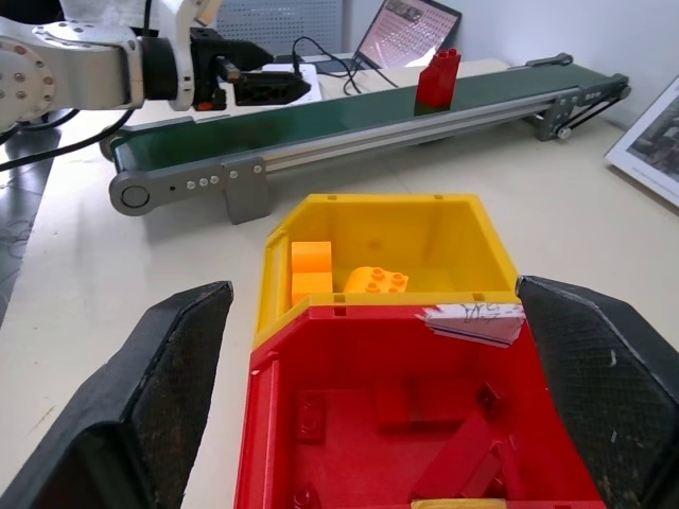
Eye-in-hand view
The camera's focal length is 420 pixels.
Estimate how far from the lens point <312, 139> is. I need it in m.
0.422 m

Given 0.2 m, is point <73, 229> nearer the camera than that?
no

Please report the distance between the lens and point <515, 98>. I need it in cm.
54.1 cm

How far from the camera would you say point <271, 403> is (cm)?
23.4 cm

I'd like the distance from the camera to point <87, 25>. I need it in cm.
32.3 cm

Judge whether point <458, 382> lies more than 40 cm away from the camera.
no

